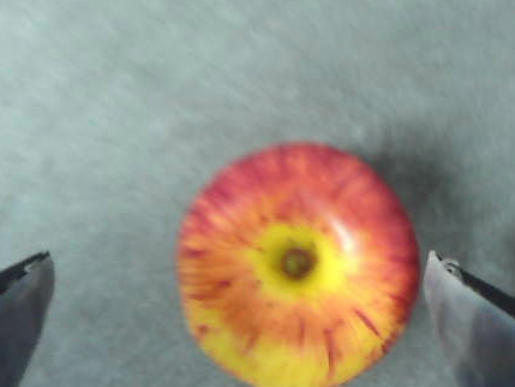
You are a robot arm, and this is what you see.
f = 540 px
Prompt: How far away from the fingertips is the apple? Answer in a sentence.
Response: The straight-line distance between the gripper tips and the apple is 1.2 centimetres.

